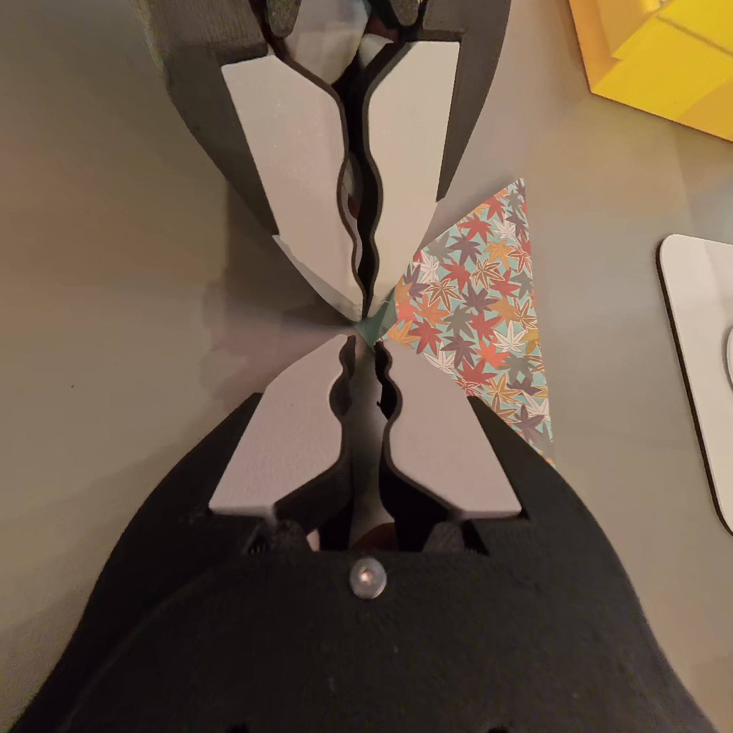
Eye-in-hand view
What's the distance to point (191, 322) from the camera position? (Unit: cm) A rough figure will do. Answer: 13 cm
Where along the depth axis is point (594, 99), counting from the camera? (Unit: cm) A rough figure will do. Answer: 25 cm
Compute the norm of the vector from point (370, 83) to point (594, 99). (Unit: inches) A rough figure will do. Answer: 11 in
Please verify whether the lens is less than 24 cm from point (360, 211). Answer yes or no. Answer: yes
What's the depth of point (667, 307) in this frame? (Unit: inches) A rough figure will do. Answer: 9 in
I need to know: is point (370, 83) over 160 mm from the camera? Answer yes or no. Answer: no
